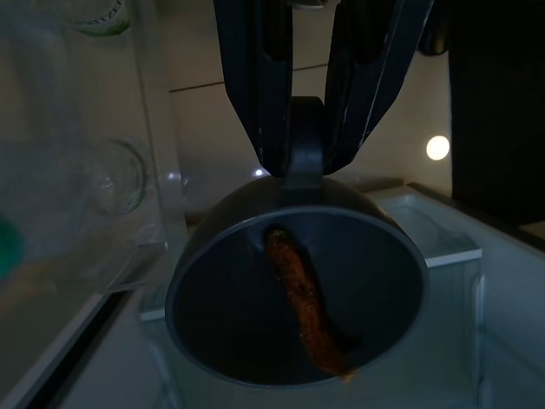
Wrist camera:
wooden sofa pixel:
not in frame
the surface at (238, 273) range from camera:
18.3 cm
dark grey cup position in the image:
(229, 294)
